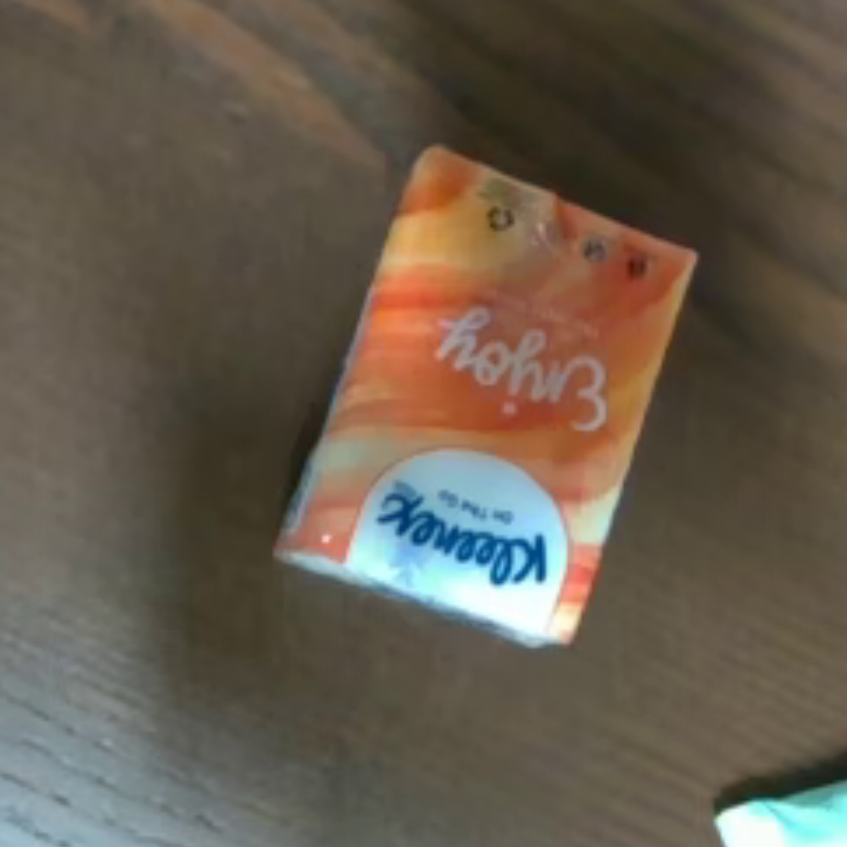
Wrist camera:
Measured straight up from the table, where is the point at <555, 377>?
0.029 m
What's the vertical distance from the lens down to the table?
0.215 m
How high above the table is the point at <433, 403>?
0.028 m
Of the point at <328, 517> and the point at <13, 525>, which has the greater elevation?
the point at <328, 517>
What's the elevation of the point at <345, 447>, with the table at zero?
0.025 m
